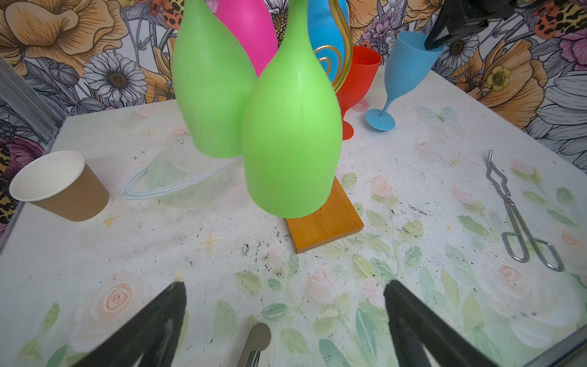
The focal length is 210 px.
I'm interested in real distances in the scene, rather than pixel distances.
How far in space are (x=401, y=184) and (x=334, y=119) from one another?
1.167ft

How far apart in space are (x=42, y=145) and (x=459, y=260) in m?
0.91

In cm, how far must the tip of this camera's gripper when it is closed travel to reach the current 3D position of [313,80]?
10.3

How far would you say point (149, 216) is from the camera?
1.204ft

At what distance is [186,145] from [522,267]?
654mm

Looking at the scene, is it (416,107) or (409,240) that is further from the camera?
(416,107)

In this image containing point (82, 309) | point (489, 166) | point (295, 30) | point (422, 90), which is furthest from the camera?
point (422, 90)

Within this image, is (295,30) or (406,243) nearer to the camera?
(295,30)

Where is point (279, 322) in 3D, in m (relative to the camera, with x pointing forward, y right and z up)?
(0.278, -0.009, -0.184)

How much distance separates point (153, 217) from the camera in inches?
14.37

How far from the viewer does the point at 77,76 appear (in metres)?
0.50

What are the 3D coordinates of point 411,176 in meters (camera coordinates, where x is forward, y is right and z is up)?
(0.432, 0.262, 0.001)

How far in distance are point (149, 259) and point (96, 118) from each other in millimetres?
426

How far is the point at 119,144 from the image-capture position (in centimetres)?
46.9

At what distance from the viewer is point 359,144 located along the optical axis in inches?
19.13

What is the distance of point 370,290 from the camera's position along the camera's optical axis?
303 mm

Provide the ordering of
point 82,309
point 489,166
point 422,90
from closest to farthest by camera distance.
point 82,309 < point 489,166 < point 422,90

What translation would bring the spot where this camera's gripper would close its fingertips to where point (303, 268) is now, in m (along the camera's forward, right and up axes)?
(0.225, 0.027, -0.082)

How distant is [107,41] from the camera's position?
1.541 ft

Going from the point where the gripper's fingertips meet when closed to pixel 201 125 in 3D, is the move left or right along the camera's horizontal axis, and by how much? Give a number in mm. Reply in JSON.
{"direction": "left", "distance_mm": 76}

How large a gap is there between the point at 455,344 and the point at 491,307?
0.36m

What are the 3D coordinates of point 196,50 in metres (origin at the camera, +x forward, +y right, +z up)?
(0.155, -0.067, 0.089)

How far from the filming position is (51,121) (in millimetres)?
519

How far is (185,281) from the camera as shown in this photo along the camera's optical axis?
0.30m

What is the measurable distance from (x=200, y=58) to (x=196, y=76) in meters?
0.01

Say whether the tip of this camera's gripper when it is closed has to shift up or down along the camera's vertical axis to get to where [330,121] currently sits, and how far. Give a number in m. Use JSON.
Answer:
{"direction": "up", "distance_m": 0.083}

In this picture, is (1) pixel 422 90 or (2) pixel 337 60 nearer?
(2) pixel 337 60
